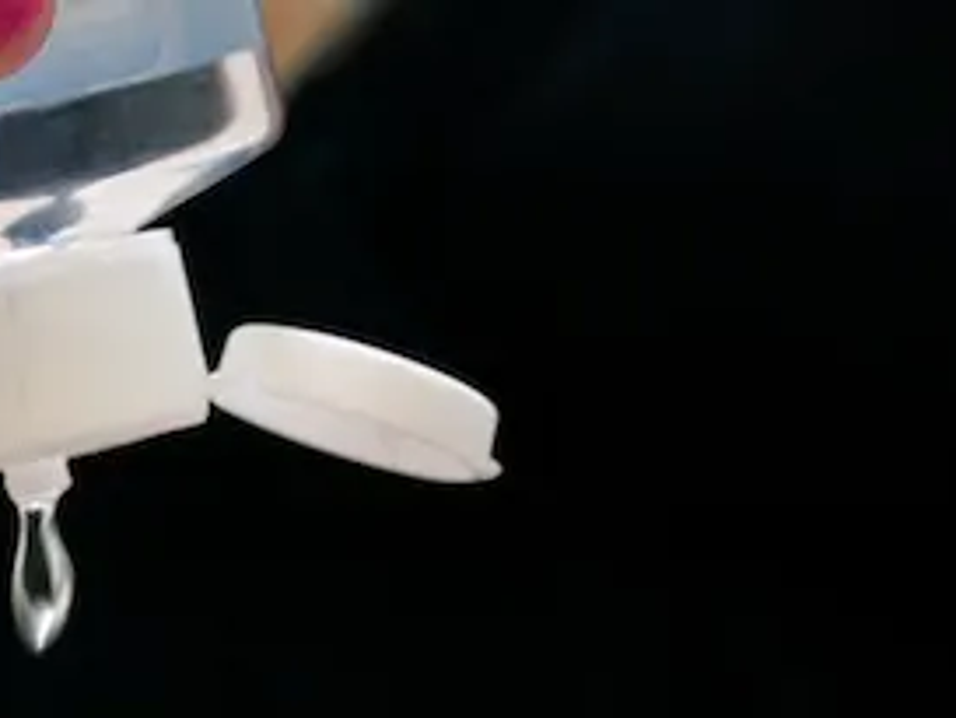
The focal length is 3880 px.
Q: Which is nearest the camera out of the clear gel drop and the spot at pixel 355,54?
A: The clear gel drop
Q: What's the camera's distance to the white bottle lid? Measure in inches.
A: Approx. 13.2 inches
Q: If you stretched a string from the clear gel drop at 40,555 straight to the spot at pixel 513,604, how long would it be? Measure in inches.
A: Approx. 4.7 inches
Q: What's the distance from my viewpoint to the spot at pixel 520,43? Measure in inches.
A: Approx. 17.6 inches
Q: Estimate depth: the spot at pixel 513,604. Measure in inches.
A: Approx. 18.1 inches
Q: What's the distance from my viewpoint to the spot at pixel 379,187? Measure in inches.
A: Approx. 18.0 inches
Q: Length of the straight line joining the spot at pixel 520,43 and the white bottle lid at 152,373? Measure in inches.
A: Approx. 5.2 inches
